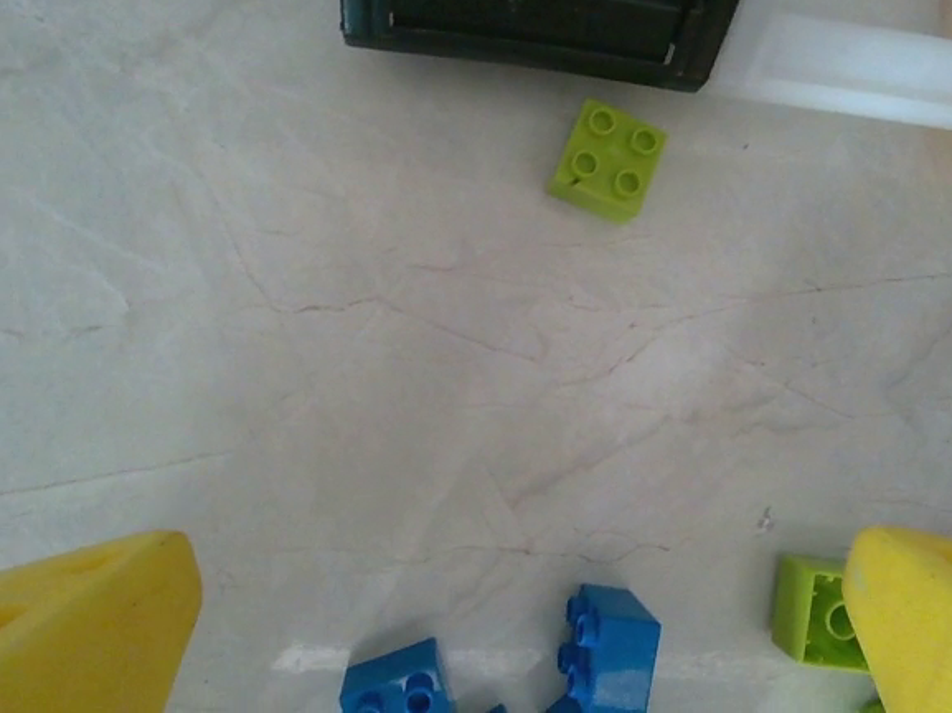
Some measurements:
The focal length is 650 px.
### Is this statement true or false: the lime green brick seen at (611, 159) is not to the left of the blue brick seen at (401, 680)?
true

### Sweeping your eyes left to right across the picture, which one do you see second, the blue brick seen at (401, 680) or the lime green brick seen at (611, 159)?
the lime green brick

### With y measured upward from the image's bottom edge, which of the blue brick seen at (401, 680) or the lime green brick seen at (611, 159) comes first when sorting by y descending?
the lime green brick

